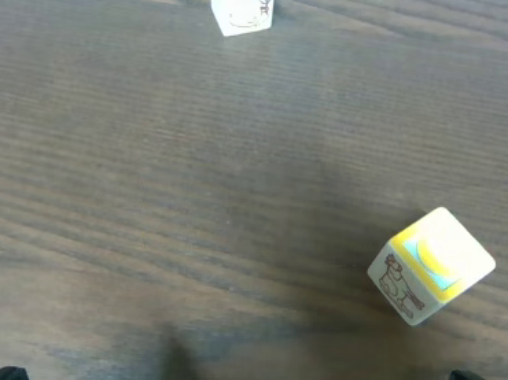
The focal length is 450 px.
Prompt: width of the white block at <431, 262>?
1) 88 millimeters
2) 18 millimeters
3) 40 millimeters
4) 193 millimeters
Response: 3

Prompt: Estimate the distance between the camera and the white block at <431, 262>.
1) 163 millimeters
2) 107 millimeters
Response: 1

